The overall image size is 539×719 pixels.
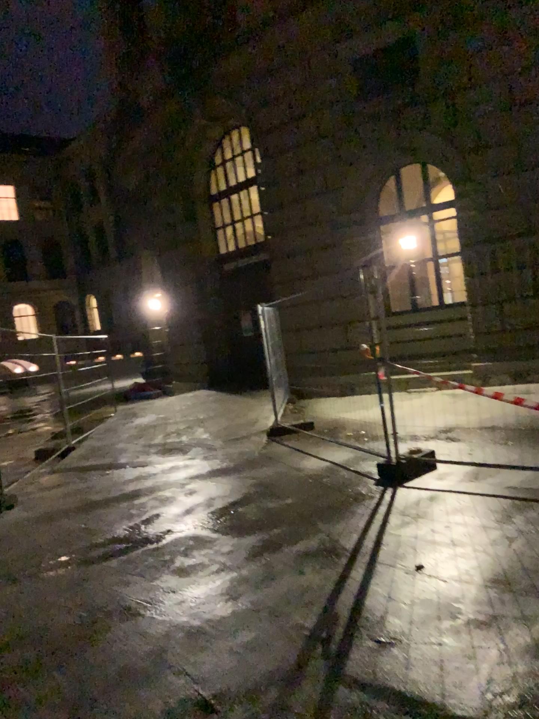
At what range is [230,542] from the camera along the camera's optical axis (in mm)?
4281

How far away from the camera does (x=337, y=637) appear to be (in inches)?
111

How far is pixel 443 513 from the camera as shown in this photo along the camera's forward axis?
4.34 meters

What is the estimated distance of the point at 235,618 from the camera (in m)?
3.12

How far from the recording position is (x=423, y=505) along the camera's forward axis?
4574mm

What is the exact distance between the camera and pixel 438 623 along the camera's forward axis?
2.84 metres

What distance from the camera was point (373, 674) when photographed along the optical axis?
2.49 metres

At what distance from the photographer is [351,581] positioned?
3.42 metres

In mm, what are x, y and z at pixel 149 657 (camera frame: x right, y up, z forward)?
(-567, -1451, 2846)

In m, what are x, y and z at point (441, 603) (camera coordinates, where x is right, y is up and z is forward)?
(0.87, -1.28, 3.03)

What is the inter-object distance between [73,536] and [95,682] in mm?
2396

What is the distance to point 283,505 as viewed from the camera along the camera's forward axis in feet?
16.4

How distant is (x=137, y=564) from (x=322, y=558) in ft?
4.18

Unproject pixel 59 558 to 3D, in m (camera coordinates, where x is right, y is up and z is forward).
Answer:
(-1.54, -1.53, 4.41)
